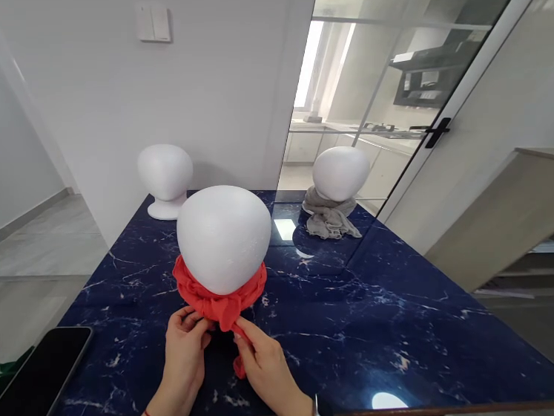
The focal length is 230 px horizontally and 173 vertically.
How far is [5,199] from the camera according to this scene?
136.7cm

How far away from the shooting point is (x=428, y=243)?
1.550 m

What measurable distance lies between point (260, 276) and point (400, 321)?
28.5cm

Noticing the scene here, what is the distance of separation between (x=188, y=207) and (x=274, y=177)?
65.6 cm

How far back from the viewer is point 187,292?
381 mm

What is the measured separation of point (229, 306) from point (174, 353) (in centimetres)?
10.2

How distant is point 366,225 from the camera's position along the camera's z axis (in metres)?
0.792

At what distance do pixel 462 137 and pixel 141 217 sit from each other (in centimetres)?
143.9

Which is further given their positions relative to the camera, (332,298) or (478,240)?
(478,240)

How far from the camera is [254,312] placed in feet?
1.443

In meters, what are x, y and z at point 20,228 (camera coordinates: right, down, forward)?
(-2.110, 0.223, 1.540)

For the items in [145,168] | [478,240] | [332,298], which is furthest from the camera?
[478,240]

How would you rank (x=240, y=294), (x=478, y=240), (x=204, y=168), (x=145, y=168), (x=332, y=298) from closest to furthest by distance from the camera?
1. (x=240, y=294)
2. (x=332, y=298)
3. (x=145, y=168)
4. (x=204, y=168)
5. (x=478, y=240)

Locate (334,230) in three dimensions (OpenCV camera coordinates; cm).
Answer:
(16.2, 8.7, 71.5)

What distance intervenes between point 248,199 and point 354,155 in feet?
1.466

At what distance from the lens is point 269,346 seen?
31.9 cm

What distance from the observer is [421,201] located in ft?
4.803

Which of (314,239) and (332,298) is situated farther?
(314,239)

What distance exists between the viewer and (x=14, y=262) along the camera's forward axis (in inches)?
48.73

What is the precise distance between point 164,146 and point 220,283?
1.652ft

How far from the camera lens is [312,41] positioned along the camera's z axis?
2861mm

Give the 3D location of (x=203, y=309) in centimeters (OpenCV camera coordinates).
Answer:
(-11.1, 20.6, 33.9)

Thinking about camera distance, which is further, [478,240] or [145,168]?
[478,240]
